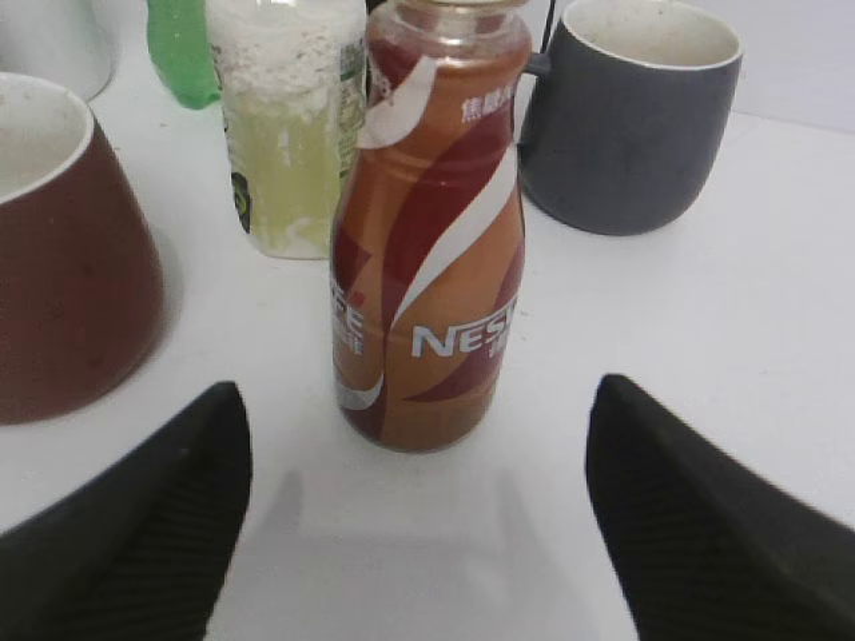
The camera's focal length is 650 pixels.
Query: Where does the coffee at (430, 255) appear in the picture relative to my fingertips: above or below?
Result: The coffee at (430, 255) appears above the fingertips in the picture.
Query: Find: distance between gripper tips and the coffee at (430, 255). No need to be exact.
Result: Estimated at 5 cm.
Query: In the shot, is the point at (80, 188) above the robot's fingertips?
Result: Yes.
